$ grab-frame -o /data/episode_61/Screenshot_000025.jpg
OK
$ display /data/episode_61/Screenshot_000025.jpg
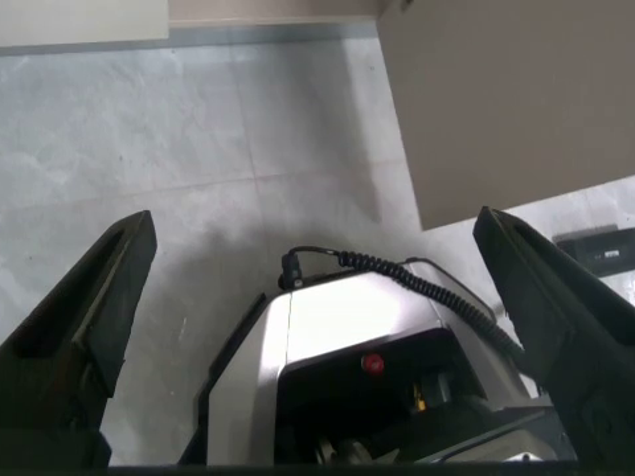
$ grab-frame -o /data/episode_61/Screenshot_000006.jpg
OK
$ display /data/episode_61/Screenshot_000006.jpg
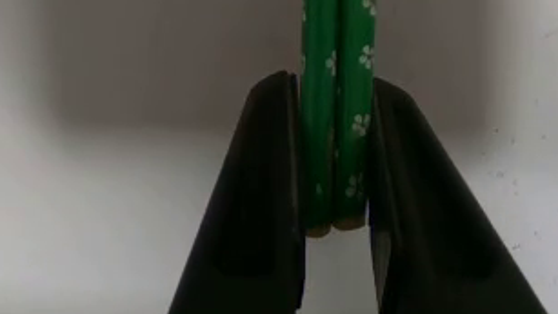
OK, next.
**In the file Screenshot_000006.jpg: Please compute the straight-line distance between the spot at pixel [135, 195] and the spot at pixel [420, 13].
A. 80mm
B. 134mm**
A.

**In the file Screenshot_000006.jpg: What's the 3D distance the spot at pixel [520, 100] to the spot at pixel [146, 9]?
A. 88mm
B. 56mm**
A.

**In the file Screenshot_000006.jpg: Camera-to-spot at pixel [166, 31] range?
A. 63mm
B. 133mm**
B.

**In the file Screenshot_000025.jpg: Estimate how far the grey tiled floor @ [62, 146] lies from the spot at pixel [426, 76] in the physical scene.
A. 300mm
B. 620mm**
B.

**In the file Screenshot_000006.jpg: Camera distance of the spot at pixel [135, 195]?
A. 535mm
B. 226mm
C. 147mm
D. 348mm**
C.

